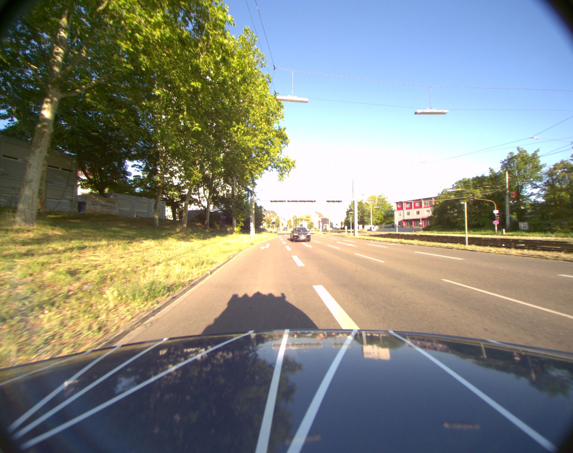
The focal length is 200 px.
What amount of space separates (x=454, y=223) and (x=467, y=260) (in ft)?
170

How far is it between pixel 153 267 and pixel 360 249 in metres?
12.1

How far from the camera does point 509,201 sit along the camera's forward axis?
124 feet

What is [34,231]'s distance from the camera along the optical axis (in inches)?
331

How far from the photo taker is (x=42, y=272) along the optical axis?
192 inches

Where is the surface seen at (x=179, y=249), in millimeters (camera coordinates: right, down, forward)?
(-6856, 1330, 12805)

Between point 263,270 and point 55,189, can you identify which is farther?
point 55,189

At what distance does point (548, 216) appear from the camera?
3241 centimetres

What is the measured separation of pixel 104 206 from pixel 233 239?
546 inches

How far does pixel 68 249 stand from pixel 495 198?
5781 cm

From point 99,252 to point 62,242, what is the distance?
1.55 metres

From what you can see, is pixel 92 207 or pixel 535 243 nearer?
pixel 535 243

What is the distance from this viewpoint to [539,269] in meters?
7.13

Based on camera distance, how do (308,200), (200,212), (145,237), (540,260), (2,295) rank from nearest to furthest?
(2,295)
(540,260)
(145,237)
(308,200)
(200,212)

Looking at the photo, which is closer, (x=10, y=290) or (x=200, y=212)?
(x=10, y=290)

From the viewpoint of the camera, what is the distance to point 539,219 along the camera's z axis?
3199 centimetres

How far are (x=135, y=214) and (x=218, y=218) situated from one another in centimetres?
1613

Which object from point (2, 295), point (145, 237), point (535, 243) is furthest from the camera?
point (535, 243)

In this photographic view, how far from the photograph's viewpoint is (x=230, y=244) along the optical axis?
61.9ft

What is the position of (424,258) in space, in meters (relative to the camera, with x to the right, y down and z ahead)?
(6.77, 1.48, 9.94)

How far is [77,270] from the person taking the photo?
241 inches

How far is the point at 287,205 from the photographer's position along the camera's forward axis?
103 feet

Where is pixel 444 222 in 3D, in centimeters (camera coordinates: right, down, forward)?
(3823, -146, 4908)
